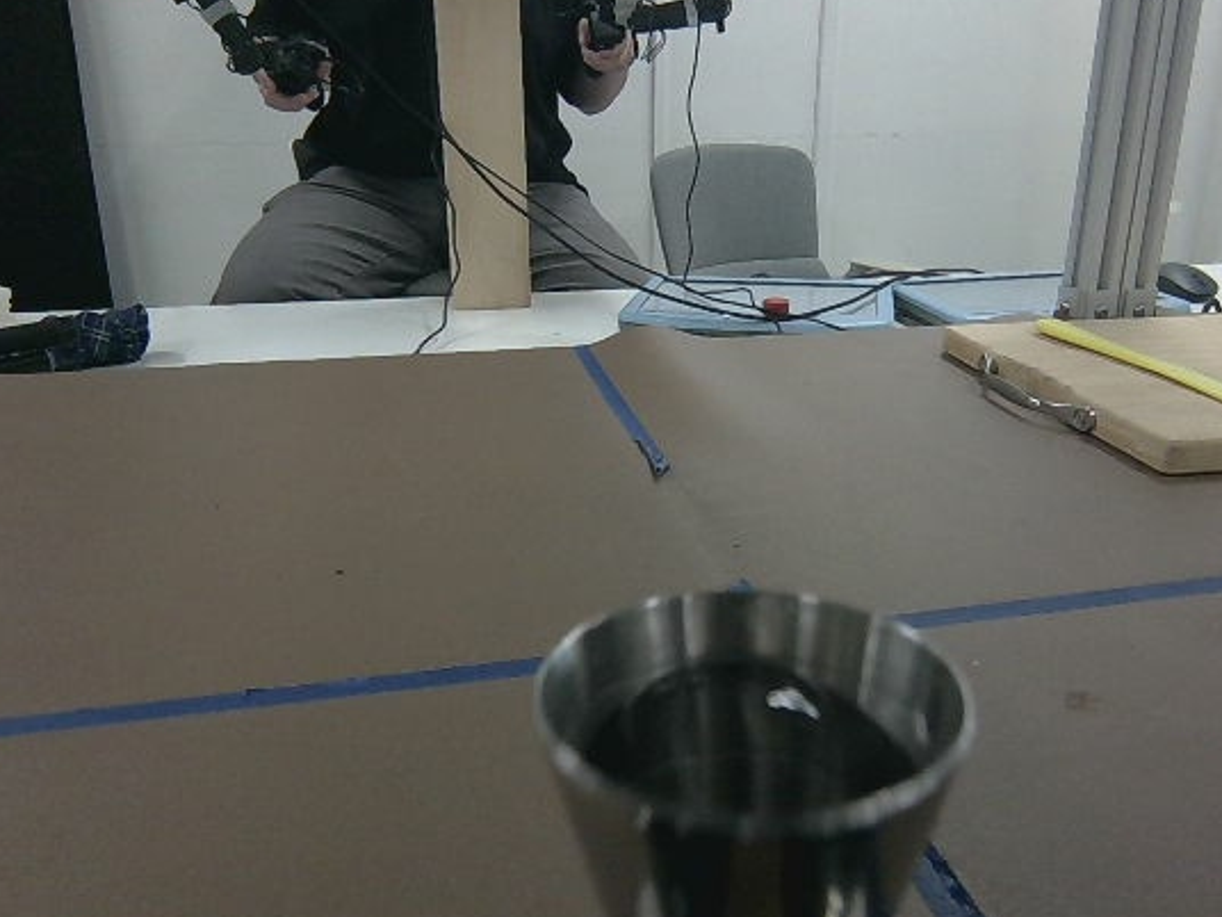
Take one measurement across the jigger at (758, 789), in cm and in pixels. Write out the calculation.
Real span ≈ 5.8 cm
Edge pixels: (561, 789), (944, 789)
Span in pixels = 944 − 561 = 383 px
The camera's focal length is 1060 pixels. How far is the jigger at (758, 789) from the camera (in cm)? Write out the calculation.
Depth = focal length × real span ÷ span in pixels = 1060 × 5.8 ÷ 383 = 16.1 cm
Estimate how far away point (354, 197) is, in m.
1.524
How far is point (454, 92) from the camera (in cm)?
122.3
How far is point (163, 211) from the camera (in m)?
2.319
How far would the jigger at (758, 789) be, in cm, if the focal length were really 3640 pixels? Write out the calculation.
Depth = focal length × real span ÷ span in pixels = 3640 × 5.8 ÷ 383 = 55.1 cm
